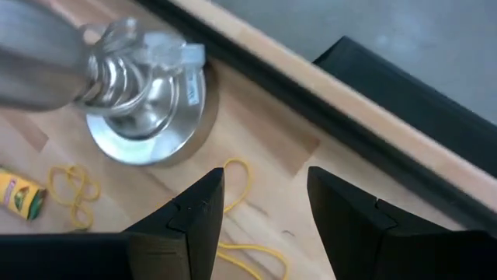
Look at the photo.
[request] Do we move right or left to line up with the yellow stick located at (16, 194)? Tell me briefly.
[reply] I'm going with left.
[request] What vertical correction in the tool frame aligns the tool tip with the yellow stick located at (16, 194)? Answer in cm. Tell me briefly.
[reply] A correction of 9.9 centimetres down.
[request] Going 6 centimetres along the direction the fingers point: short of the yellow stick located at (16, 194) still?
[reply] Yep
